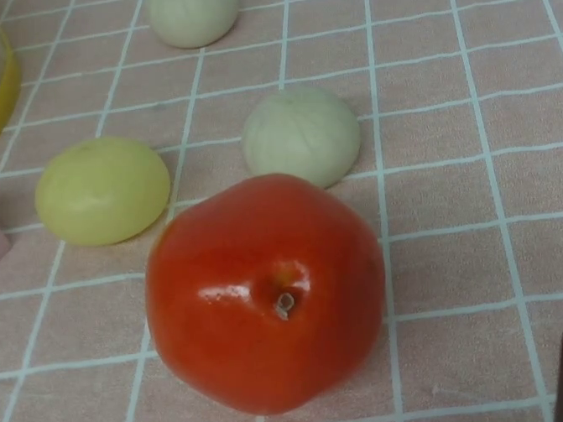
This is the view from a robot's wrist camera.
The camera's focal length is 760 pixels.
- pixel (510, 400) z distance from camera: 24.9 cm.
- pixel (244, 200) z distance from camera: 24.9 cm.
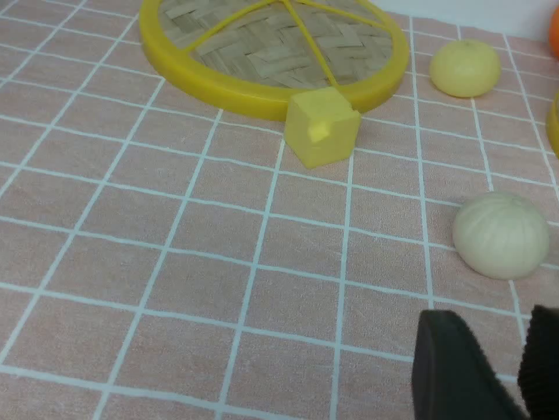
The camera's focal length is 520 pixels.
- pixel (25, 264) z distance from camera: 27.3 cm.
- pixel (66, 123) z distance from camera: 36.1 cm.
